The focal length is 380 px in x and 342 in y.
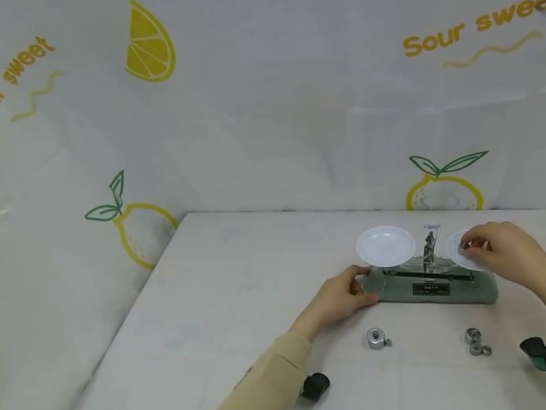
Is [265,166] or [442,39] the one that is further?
[265,166]

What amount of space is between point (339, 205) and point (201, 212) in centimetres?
29.7

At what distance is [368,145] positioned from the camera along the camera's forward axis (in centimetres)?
56.2

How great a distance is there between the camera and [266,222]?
2.512 ft

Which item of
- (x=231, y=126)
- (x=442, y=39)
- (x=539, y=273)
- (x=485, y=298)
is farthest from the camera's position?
(x=231, y=126)

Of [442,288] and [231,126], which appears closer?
[442,288]

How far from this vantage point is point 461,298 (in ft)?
1.655

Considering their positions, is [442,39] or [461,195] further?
[461,195]

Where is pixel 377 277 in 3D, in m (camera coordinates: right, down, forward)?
(0.163, 0.126, 0.564)

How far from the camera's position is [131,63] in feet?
1.788

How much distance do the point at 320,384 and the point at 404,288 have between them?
0.621ft

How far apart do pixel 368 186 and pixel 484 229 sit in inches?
9.51

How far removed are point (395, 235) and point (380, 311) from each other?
13.4 cm

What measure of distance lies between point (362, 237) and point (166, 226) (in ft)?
1.448

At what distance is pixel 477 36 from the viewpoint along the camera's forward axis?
1.303 feet

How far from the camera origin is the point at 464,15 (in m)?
0.384

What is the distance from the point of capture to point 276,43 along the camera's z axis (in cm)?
48.7

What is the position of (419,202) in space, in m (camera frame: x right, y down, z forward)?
(0.267, -0.006, 0.656)

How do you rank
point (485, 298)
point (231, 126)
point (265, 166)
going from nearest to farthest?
point (485, 298), point (231, 126), point (265, 166)

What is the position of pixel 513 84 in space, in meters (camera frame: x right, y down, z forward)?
(0.292, -0.164, 0.427)

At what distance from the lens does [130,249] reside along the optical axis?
71.2cm

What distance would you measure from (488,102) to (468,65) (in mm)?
68

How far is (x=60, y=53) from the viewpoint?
563 millimetres
